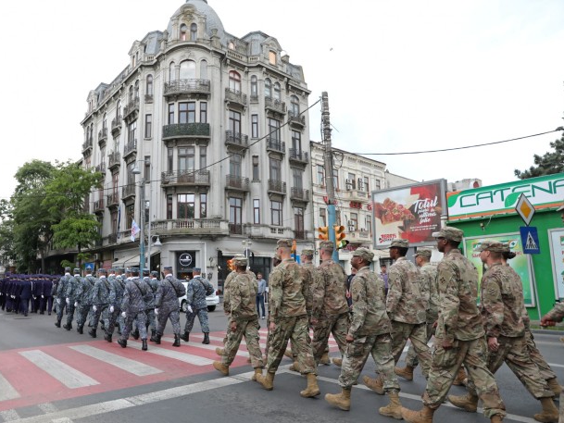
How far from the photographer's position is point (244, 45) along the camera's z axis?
36.9 m

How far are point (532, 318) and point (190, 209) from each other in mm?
23436

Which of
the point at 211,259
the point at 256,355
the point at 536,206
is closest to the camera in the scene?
the point at 256,355

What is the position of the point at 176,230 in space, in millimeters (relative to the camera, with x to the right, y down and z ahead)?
(-7382, 1361, 30305)

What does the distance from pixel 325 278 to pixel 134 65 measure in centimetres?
3417

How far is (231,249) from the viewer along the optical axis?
31.7m

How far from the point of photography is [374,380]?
6.09 m

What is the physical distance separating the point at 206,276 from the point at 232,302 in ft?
76.0

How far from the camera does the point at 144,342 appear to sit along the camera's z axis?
31.9 ft

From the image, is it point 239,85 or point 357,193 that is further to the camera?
point 357,193

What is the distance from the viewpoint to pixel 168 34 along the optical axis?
34248mm

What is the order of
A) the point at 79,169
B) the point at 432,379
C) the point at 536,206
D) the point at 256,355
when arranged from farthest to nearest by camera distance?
the point at 79,169 → the point at 536,206 → the point at 256,355 → the point at 432,379

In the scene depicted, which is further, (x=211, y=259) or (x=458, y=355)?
(x=211, y=259)

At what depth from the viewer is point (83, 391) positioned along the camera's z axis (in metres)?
6.18

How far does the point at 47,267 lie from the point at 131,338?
151ft

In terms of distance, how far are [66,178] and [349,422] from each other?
36901mm

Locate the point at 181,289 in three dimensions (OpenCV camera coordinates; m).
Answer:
(-2.53, 1.97, 10.98)

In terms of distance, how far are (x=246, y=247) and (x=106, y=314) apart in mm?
18811

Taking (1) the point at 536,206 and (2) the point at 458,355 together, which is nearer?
(2) the point at 458,355

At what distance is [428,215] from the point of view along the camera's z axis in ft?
61.0

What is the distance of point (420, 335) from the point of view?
20.0ft

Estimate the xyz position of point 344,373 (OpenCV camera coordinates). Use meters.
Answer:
(0.76, 1.98, 5.28)

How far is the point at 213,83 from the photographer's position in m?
32.8
